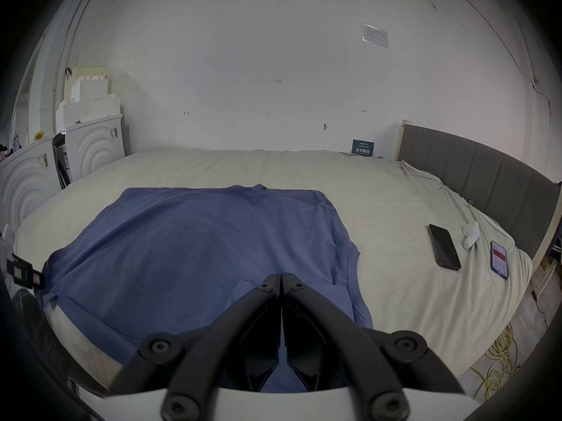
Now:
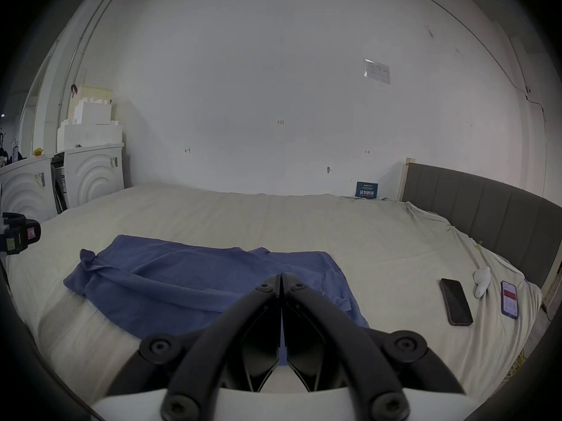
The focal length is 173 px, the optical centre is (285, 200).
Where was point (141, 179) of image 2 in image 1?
[142, 146]
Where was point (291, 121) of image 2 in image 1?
[288, 80]
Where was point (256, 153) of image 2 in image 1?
[254, 112]
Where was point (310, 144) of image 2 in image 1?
[307, 102]
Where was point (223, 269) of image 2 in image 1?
[224, 203]
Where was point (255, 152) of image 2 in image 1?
[253, 110]
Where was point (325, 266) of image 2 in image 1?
[318, 200]
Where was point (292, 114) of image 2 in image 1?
[288, 74]
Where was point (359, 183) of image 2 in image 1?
[355, 141]
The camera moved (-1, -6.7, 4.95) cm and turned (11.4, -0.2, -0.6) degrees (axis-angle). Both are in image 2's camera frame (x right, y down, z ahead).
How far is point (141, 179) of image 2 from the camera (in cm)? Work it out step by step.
In image 1: (142, 146)
Lens distortion: too large to triangulate
Depth: about 109.9 cm
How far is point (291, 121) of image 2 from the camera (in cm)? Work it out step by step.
In image 1: (288, 80)
Lens distortion: too large to triangulate
Depth: about 103.4 cm
